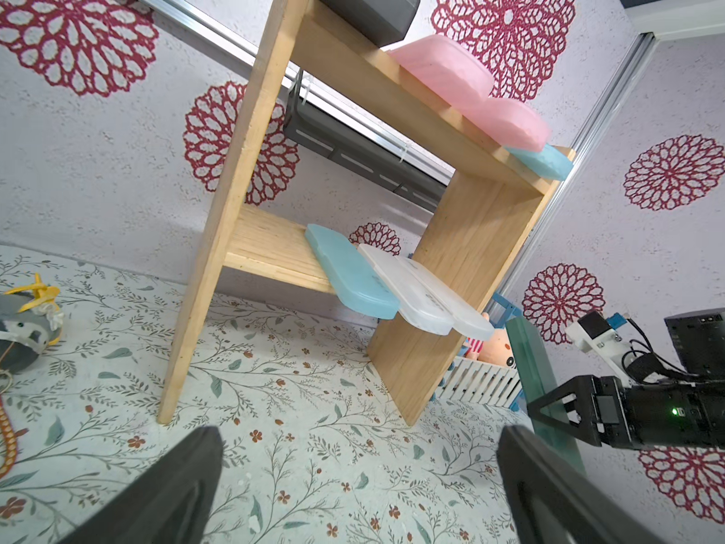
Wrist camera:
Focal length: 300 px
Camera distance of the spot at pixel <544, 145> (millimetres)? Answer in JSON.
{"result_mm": 318}
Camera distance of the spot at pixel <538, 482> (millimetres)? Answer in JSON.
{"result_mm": 75}
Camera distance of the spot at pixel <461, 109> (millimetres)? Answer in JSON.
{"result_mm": 315}
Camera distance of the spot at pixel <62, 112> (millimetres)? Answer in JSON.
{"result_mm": 482}
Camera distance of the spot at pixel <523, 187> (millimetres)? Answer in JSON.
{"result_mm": 446}
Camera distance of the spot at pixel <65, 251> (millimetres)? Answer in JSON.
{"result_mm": 559}
